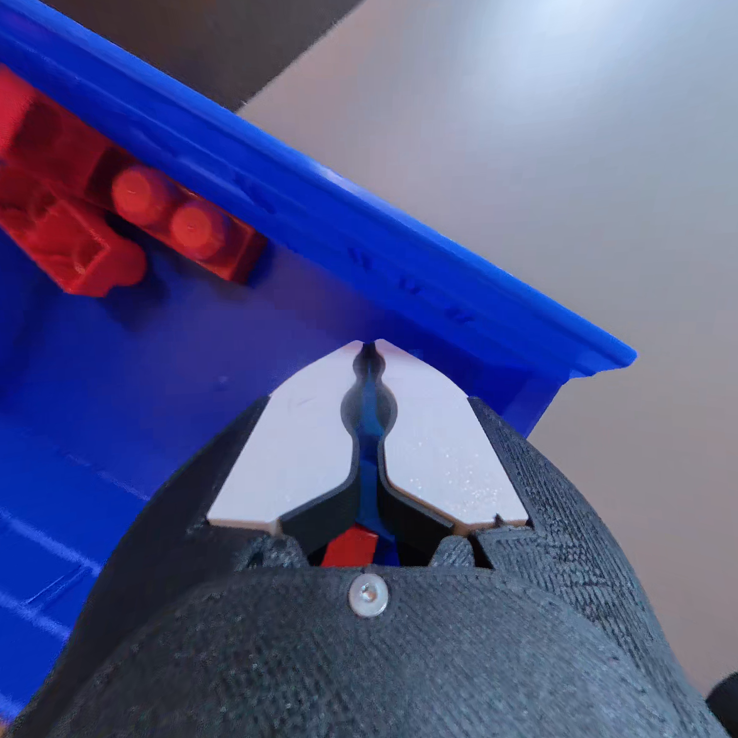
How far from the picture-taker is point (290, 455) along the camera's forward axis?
78 millimetres

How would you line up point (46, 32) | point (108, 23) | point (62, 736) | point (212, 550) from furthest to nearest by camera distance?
point (108, 23) → point (46, 32) → point (212, 550) → point (62, 736)

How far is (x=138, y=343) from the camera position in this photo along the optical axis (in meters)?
0.205

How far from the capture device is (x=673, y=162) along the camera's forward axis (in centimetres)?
17.8

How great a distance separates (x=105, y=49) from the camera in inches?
3.56

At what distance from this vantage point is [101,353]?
20.7cm

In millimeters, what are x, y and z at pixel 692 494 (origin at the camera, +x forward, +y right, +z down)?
(196, 190, 73)

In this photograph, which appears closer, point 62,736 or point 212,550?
point 62,736

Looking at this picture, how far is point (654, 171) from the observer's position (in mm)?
180

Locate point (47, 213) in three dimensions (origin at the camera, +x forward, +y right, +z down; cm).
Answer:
(15.9, -15.3, -7.4)

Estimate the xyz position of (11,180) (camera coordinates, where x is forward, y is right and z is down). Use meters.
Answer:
(0.162, -0.173, -0.091)

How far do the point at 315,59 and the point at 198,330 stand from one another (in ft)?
0.544

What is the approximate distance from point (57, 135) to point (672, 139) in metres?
0.298

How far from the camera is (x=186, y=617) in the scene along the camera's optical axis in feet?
0.156

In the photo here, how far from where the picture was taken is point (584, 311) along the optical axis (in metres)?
0.190

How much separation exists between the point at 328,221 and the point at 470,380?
12.1cm

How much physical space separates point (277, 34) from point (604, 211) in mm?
205

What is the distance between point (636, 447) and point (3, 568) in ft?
1.061

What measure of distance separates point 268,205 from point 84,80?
0.067 metres

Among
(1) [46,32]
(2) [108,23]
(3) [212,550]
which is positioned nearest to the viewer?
(3) [212,550]

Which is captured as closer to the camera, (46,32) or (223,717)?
(223,717)

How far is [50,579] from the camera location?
15.3 cm

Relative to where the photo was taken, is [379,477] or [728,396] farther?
[728,396]
